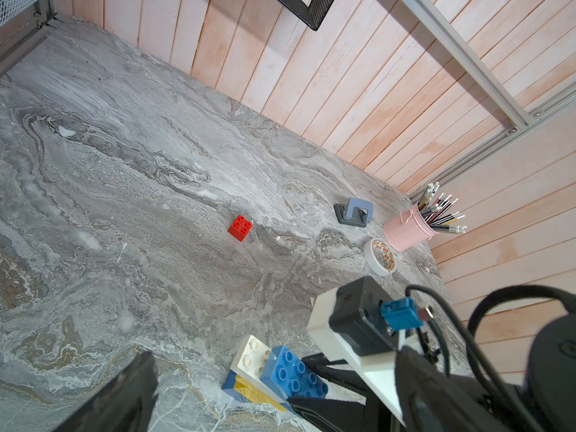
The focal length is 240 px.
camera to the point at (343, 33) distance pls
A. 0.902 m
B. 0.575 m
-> B. 0.575 m
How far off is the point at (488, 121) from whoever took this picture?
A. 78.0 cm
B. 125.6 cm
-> A. 78.0 cm
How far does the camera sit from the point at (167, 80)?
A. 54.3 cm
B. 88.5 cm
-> A. 54.3 cm
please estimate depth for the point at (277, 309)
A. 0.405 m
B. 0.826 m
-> A. 0.405 m
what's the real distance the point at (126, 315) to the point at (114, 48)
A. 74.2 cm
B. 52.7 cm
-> B. 52.7 cm
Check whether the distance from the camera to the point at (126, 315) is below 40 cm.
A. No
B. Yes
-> B. Yes
